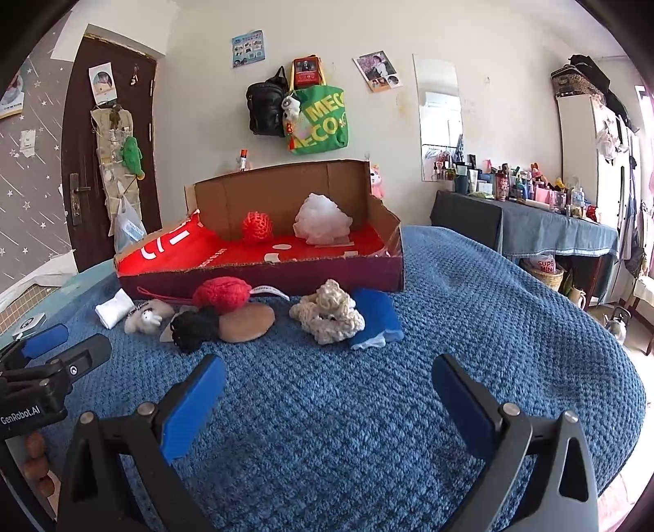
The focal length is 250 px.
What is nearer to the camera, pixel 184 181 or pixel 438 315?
pixel 438 315

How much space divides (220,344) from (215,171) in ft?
4.902

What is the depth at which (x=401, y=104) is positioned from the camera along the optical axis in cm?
115.0

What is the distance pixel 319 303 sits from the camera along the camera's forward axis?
19.2 cm

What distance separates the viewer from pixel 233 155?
50.88 inches

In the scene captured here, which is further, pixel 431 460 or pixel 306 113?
pixel 306 113

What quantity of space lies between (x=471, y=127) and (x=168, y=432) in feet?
5.944

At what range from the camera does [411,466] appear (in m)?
0.087

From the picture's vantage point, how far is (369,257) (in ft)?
0.729

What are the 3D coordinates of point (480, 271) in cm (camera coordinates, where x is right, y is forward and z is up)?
(19.5, 27.8, 1.6)

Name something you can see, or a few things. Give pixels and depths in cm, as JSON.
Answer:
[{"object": "blue folded cloth", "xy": [378, 317], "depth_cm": 18.4}]

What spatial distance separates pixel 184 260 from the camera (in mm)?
363

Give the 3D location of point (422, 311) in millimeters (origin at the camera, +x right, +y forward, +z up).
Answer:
(83, 210, -24)

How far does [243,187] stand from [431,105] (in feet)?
4.525

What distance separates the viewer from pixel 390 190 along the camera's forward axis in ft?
4.516

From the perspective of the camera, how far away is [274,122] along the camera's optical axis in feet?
3.558

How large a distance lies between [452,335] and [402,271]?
3.25 inches

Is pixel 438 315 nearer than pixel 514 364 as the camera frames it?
No
